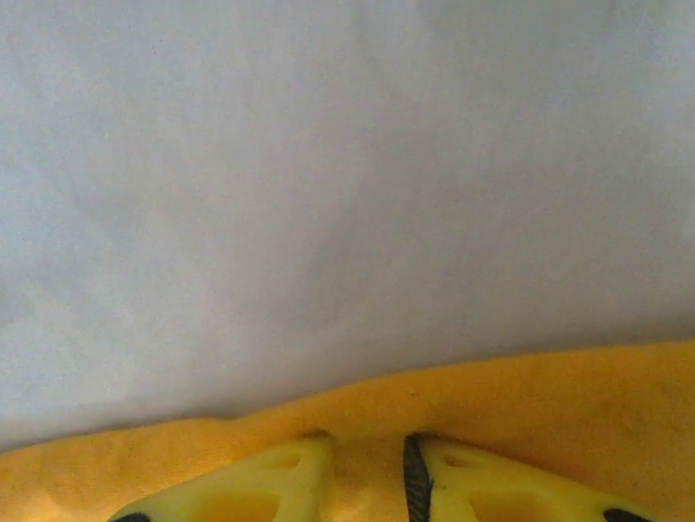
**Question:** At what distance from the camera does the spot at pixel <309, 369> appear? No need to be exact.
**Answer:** 9 centimeters.

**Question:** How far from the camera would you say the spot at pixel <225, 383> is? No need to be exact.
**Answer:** 10 centimeters.

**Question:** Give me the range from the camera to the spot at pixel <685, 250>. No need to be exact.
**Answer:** 6 centimeters.

